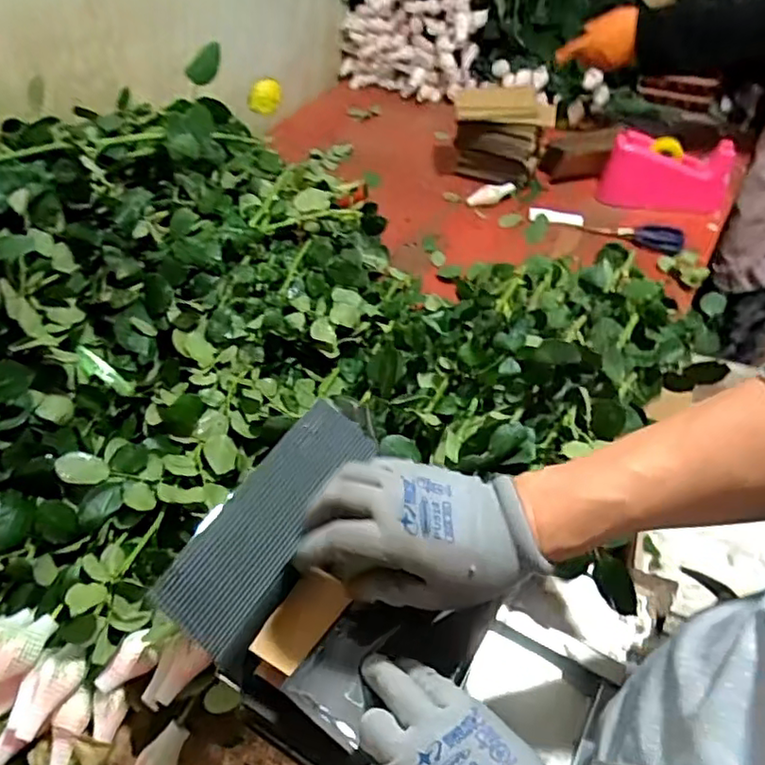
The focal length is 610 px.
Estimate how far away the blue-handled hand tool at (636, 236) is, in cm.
104.5
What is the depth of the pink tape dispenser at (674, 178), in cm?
106.8
